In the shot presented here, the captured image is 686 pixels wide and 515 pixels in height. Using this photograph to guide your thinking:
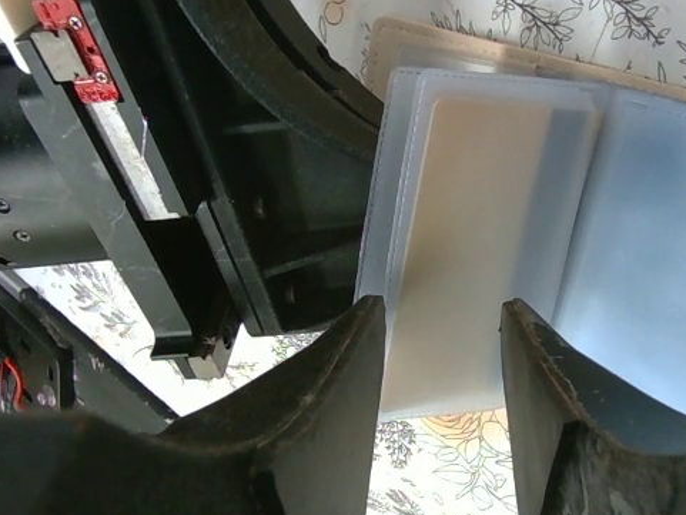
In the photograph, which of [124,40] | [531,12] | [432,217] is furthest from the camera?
[531,12]

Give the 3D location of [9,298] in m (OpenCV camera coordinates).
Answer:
(-0.224, 0.027, 0.462)

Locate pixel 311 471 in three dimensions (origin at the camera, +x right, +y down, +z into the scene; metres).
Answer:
(-0.003, 0.025, 0.074)

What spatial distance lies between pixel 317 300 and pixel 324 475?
0.310 feet

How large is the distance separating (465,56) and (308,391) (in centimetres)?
13.2

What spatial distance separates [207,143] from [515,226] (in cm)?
7.5

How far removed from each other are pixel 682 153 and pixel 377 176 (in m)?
0.078

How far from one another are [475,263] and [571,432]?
0.086 meters

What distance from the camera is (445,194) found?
0.140 meters

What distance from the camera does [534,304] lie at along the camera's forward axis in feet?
0.550

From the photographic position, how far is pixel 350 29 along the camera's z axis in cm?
21.5

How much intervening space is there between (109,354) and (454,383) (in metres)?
0.286

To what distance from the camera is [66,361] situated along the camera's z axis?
0.420 metres

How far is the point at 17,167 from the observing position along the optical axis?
15.0 cm

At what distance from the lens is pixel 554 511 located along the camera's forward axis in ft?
0.244

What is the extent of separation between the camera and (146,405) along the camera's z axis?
369mm

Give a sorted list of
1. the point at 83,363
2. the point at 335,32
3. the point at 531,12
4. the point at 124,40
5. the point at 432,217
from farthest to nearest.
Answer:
the point at 83,363 → the point at 335,32 → the point at 531,12 → the point at 432,217 → the point at 124,40

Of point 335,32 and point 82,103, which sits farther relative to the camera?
point 335,32

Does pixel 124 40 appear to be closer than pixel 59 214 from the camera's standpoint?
Yes

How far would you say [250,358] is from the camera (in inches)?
11.69

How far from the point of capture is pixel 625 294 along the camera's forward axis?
165mm

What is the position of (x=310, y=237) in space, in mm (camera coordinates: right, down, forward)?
(-8, -5, 162)
